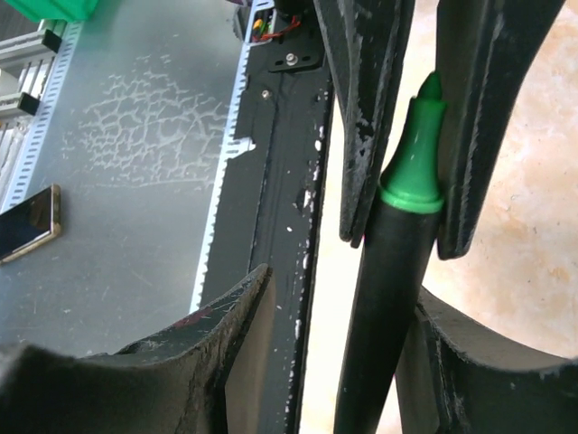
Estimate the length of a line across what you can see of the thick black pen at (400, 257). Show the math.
Real size: about 1.4 cm
Edges: (364, 246), (426, 265)
Size in the image = sqrt((426 - 364)^2 + (265 - 246)^2) = 65 px
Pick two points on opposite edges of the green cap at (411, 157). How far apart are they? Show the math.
Real size: about 2.4 cm
Edges: (410, 211), (414, 97)
Size in the image = sqrt((414 - 410)^2 + (211 - 97)^2) = 114 px
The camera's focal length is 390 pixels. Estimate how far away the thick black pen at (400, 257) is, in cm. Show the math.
Distance = focal length * real size / size in the image = 390 * 1.4 / 65 = 8.4 cm
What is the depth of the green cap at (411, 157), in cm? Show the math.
Distance = focal length * real size / size in the image = 390 * 2.4 / 114 = 8.2 cm
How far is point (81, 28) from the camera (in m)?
0.648
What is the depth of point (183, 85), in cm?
51.5
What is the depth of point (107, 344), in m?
0.436
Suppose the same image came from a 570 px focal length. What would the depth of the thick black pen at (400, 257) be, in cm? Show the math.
Distance = focal length * real size / size in the image = 570 * 1.4 / 65 = 12.3 cm
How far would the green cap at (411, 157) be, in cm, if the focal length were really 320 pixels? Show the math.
Distance = focal length * real size / size in the image = 320 * 2.4 / 114 = 6.7 cm
